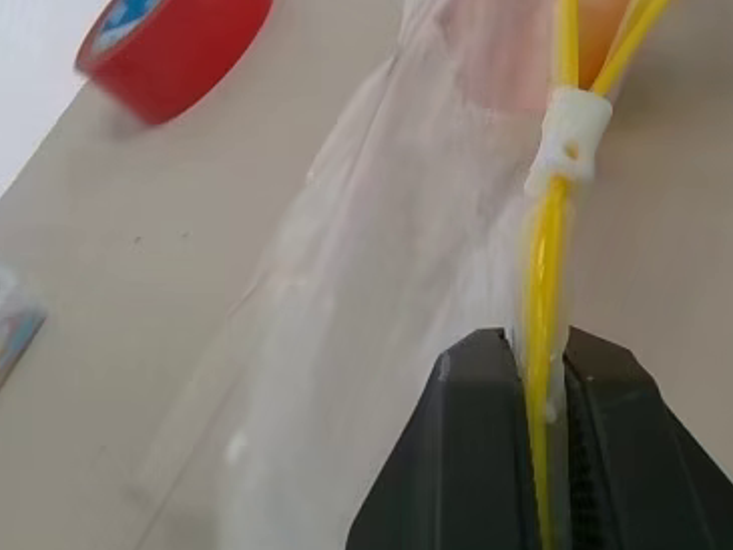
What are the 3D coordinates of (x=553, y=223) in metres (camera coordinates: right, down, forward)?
(0.020, -0.005, 0.084)

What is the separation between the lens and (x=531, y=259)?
0.274ft

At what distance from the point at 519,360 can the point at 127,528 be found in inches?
8.66

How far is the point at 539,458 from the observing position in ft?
0.252

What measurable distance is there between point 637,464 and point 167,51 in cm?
42.3

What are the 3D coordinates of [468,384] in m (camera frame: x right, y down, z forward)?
(0.010, 0.010, 0.075)

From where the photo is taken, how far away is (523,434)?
0.231 ft

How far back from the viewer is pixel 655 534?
61 mm

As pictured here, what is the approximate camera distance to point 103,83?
459 millimetres

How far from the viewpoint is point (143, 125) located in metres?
0.499

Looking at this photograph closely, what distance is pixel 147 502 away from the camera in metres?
0.265

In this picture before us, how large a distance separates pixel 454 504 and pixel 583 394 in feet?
0.059

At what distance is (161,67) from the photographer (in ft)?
1.470

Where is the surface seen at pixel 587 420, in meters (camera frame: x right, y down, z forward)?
(0.020, 0.013, 0.071)

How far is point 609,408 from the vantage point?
71 mm
